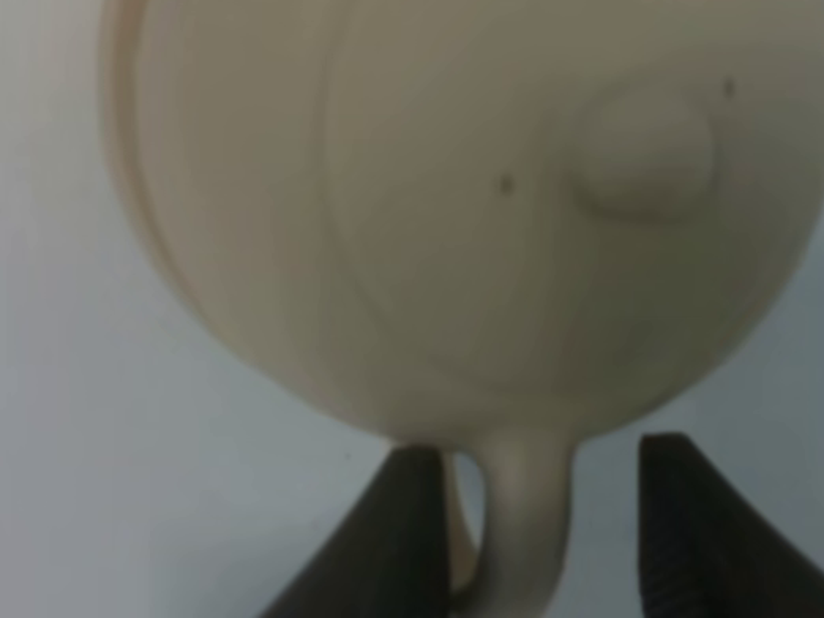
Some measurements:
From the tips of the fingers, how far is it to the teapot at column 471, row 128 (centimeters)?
4.4 cm
